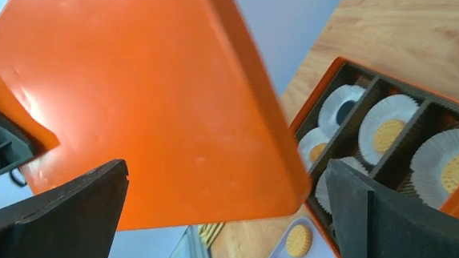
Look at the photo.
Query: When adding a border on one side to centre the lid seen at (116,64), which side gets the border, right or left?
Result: Left
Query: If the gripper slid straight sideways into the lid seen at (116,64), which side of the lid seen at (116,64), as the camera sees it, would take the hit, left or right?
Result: Right
